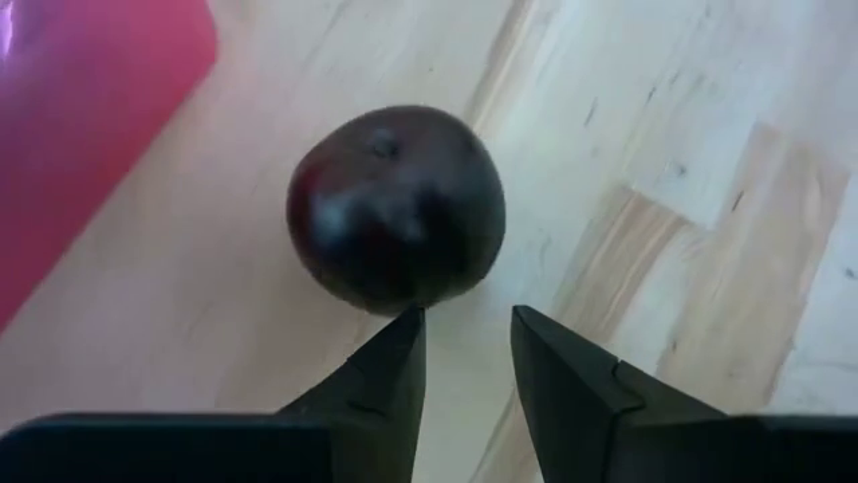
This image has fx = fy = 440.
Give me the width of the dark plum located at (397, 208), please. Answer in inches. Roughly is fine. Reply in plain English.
The breadth of the dark plum located at (397, 208) is about 2 inches.

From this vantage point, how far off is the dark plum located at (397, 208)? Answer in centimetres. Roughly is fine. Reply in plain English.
The dark plum located at (397, 208) sits 10 centimetres from the camera.

